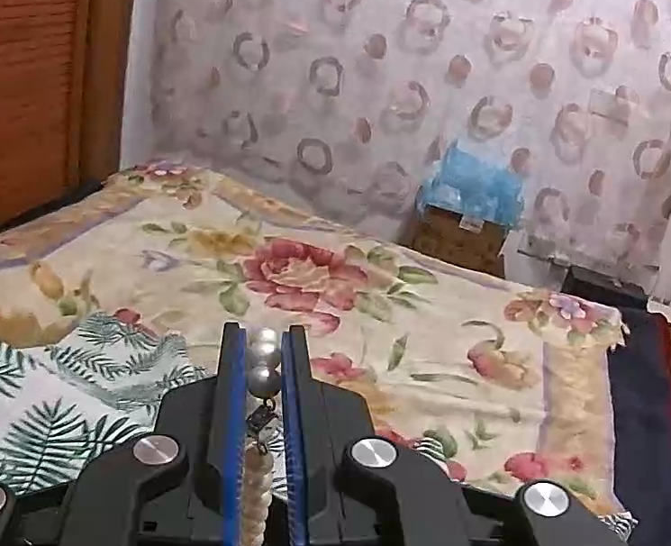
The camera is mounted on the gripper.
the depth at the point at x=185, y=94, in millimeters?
2179

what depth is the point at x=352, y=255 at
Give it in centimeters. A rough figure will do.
135

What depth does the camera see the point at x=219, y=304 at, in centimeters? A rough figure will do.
108

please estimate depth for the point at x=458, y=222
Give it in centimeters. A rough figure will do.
187

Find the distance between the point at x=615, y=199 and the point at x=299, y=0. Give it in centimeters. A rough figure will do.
140

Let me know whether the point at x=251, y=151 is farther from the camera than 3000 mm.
No

